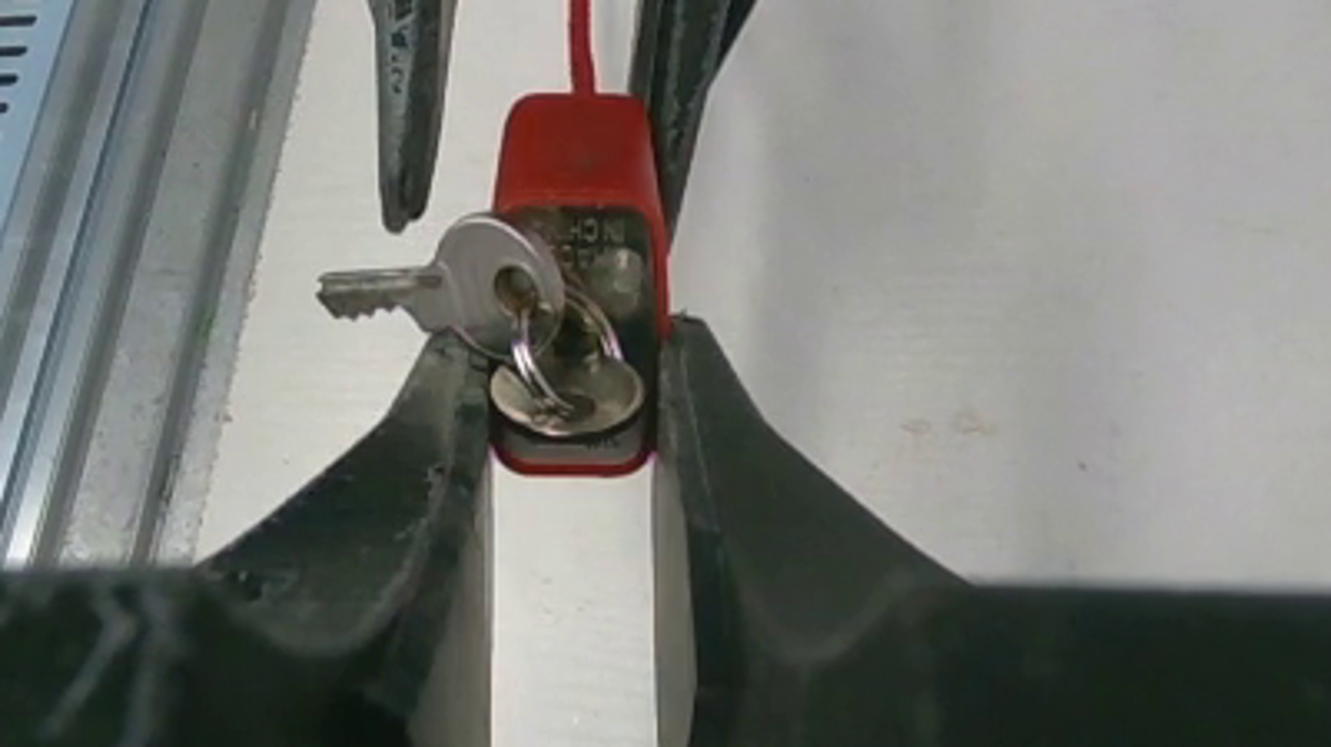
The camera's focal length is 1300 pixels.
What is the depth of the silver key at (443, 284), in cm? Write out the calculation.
Real size: about 1.2 cm
Edges: (432, 331), (460, 221)
Size in pixels = sqrt((460 - 432)^2 + (331 - 221)^2) = 114 px
Distance = focal length * real size / size in pixels = 1300 * 1.2 / 114 = 13.7 cm
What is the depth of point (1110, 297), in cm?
32.9
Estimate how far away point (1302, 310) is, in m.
0.318
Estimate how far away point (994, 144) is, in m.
0.353
